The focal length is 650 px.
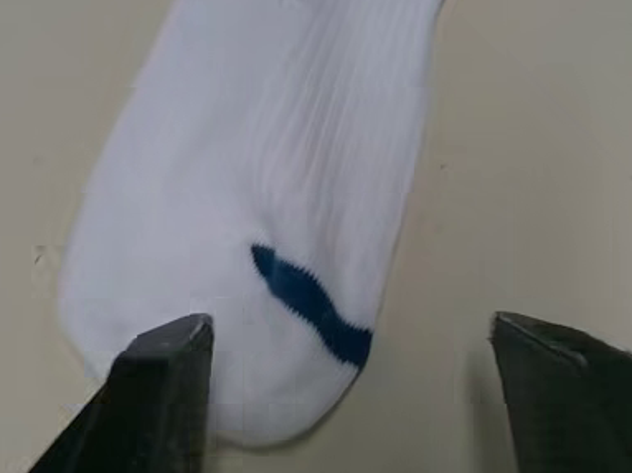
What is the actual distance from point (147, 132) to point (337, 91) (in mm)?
47

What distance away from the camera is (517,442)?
9.1 centimetres

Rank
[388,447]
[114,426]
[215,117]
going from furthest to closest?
[215,117]
[388,447]
[114,426]

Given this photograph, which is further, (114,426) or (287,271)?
(287,271)

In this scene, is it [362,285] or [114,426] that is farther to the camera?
[362,285]

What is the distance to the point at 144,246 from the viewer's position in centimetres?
13.2

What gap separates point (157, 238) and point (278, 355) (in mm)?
36

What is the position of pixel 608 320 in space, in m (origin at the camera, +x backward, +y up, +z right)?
(-0.123, -0.016, 0.055)

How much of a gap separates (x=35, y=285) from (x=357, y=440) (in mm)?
78

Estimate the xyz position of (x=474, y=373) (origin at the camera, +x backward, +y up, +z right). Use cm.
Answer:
(-11.9, -2.5, 2.9)

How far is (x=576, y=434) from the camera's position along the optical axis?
0.238ft

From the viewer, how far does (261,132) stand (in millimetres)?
144

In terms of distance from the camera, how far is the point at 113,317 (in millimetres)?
125

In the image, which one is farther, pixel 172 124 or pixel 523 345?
pixel 172 124

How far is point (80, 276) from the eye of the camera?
0.440ft

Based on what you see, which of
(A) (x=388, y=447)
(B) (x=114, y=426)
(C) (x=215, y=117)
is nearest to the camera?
(B) (x=114, y=426)

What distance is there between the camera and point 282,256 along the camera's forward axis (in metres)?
0.124

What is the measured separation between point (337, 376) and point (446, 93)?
0.255ft

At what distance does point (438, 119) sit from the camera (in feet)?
0.506

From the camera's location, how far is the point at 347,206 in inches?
5.45

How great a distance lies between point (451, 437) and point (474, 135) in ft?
0.231

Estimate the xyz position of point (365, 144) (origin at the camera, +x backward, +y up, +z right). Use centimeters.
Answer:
(-15.0, 2.1, 1.1)
